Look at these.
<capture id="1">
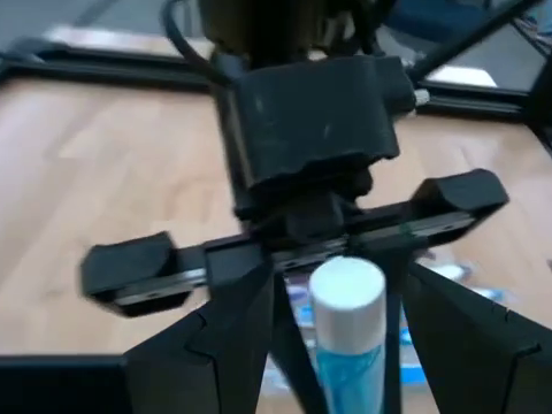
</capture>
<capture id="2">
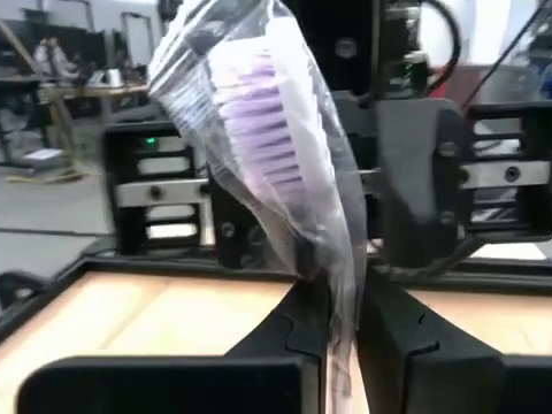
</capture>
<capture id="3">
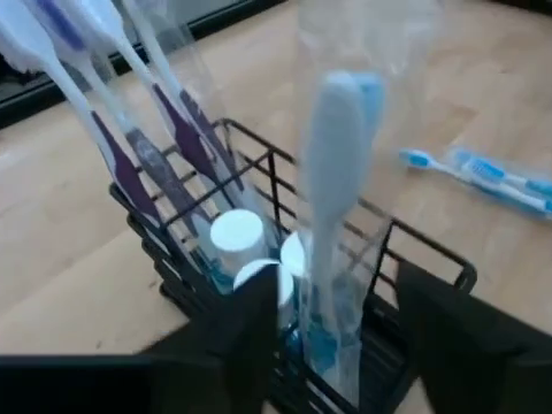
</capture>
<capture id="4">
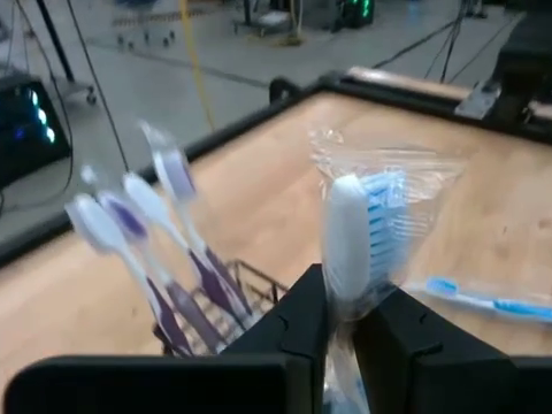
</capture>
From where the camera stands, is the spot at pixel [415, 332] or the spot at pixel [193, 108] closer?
the spot at pixel [415, 332]
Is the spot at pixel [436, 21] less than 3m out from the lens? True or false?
false
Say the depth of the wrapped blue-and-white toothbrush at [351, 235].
~0.079m
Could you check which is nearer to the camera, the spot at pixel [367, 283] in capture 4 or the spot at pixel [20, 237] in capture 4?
the spot at pixel [367, 283] in capture 4
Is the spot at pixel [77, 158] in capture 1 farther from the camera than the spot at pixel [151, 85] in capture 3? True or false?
true
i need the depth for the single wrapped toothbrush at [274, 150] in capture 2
~0.089m
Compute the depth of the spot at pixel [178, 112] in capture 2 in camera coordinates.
~0.097m
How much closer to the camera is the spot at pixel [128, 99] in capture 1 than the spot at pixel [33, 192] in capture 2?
3.191m
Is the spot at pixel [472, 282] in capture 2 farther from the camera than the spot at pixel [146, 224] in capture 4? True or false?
true
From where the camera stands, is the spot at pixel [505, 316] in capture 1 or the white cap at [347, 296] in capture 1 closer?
the spot at pixel [505, 316] in capture 1
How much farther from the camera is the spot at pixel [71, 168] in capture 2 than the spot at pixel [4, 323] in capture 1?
4.065m
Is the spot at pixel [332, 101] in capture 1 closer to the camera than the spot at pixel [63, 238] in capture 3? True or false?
true
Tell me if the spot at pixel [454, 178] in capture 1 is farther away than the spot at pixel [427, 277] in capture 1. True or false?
true
